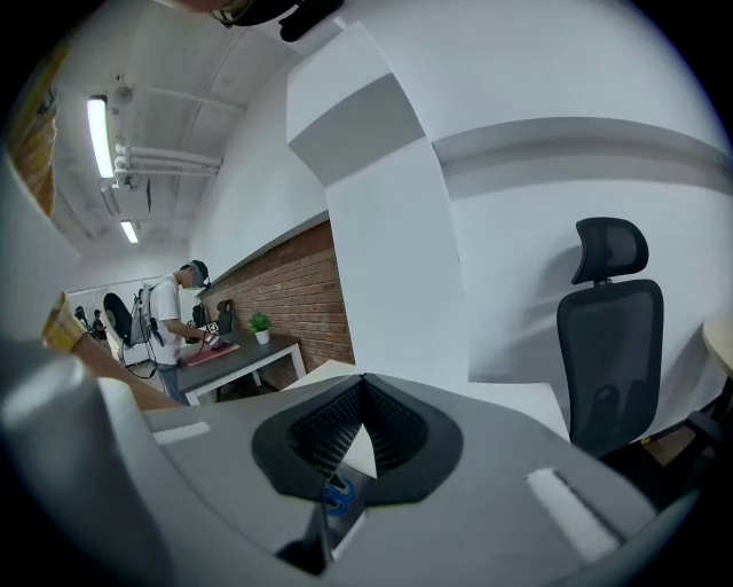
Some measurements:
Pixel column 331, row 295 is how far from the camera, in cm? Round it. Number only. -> 96
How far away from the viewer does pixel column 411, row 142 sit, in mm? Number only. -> 411
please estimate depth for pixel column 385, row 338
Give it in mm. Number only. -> 579
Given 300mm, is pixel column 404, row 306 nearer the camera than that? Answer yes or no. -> No.
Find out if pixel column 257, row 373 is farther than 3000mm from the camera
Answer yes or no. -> No.
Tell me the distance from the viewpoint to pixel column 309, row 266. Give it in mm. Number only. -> 1017
